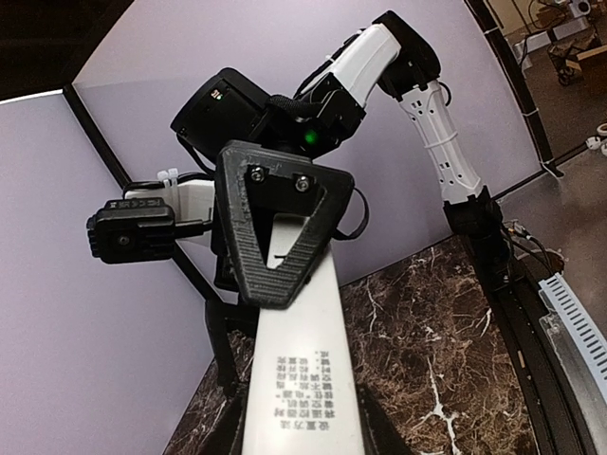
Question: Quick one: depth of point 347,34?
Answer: About 0.613 m.

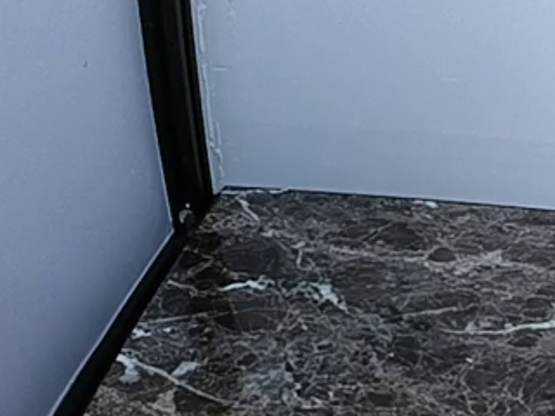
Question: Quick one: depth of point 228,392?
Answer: About 0.278 m.

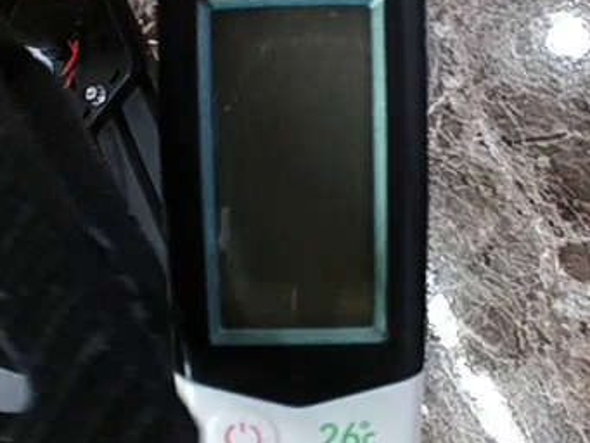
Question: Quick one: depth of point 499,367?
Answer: About 0.217 m.

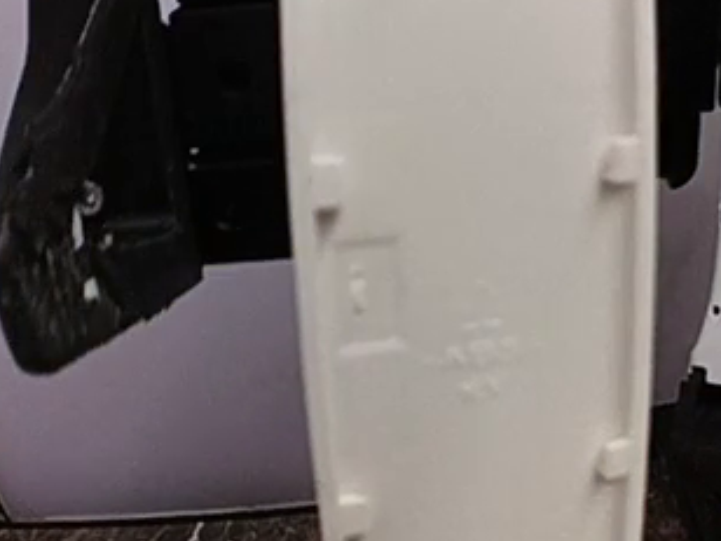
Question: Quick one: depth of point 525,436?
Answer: About 0.061 m.

